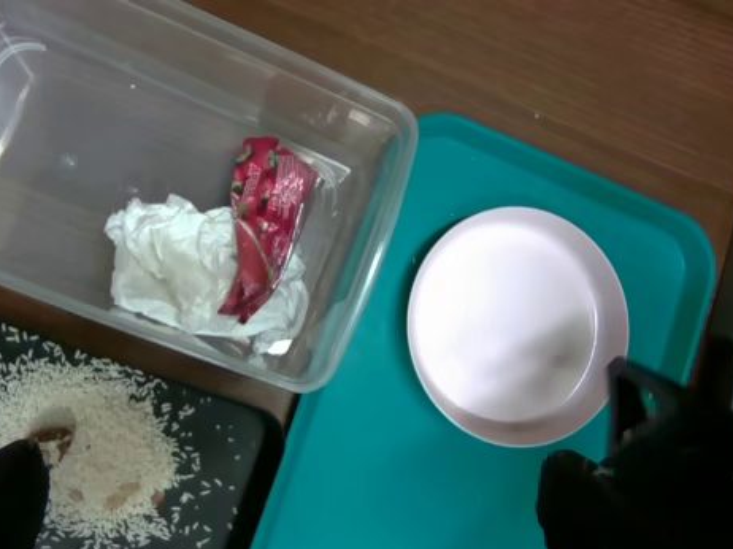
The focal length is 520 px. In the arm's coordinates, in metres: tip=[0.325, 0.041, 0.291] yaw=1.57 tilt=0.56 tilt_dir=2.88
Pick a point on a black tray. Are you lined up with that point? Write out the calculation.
Black tray: pixel (227, 422)
Where the gripper would land: (234, 371)
Error right in the image ≈ -0.002 m
Error up in the image ≈ -0.044 m
Image right, in the arm's axes = (cos(yaw), sin(yaw)) = (cos(1.57), sin(1.57)) = (0.001, 1.000)
Image up, in the arm's axes = (-sin(yaw), cos(yaw)) = (-1.000, 0.001)
Move = error right * image right + error up * image up = -0.002 * (0.001, 1.000) + (-0.044) * (-1.000, 0.001) = (0.044, -0.002) m
New position = tip + move = (0.325, 0.041) + (0.044, -0.002) = (0.369, 0.039) m
Length of the move = sqrt(0.044^2 + (-0.002)^2) = 0.044 m
Lined up (within 0.02 m)? 0.044 >= 0.02, so no
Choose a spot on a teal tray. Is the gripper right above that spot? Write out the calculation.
Teal tray: pixel (400, 497)
Where the gripper would land: (234, 371)
Error right in the image ≈ 0.132 m
Error up in the image ≈ -0.103 m
Image right, in the arm's axes = (cos(yaw), sin(yaw)) = (cos(1.57), sin(1.57)) = (0.001, 1.000)
Image up, in the arm's axes = (-sin(yaw), cos(yaw)) = (-1.000, 0.001)
Move = error right * image right + error up * image up = 0.132 * (0.001, 1.000) + (-0.103) * (-1.000, 0.001) = (0.103, 0.132) m
New position = tip + move = (0.325, 0.041) + (0.103, 0.132) = (0.428, 0.173) m
Length of the move = sqrt(0.103^2 + 0.132^2) = 0.167 m
Lined up (within 0.02 m)? 0.167 >= 0.02, so no
